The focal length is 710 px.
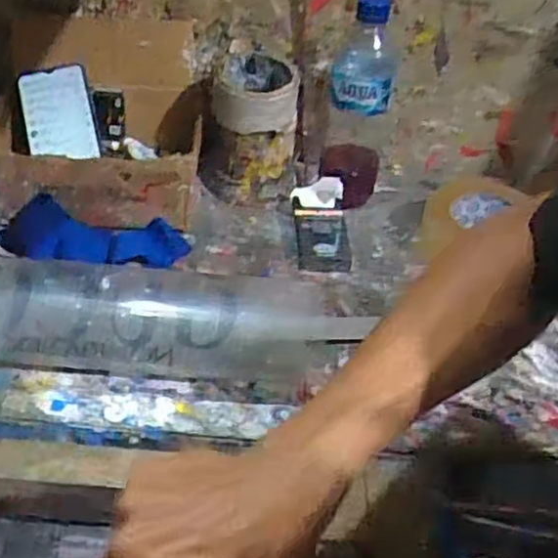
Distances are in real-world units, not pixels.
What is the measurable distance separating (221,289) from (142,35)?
329 mm

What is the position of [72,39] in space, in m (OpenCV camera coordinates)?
(-0.220, -0.256, 0.740)

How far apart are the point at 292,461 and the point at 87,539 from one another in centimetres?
18.8

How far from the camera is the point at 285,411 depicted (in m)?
0.580

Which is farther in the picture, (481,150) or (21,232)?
(481,150)

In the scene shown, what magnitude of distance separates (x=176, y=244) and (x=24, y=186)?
157mm

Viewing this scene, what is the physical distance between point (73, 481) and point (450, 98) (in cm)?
57.8

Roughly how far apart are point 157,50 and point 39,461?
468 millimetres

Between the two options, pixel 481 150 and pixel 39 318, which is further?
pixel 481 150

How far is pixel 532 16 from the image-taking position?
742 millimetres

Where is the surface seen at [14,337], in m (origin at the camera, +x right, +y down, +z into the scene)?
(-0.203, 0.045, 0.538)

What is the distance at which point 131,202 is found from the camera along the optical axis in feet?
2.267

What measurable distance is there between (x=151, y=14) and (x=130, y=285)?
0.334m

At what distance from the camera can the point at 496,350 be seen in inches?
17.45

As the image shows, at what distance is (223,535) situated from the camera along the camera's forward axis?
0.341 metres

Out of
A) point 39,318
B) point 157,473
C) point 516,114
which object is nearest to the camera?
point 157,473

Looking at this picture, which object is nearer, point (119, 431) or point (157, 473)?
point (157, 473)

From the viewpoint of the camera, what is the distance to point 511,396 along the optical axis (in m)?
0.601

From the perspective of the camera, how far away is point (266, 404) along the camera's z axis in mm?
585

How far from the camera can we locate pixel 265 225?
751 millimetres

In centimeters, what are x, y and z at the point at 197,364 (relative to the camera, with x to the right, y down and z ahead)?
(-6.5, 6.8, 56.6)

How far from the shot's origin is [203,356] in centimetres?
55.9

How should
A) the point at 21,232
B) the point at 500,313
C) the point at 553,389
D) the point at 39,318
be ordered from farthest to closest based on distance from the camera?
the point at 21,232
the point at 553,389
the point at 39,318
the point at 500,313
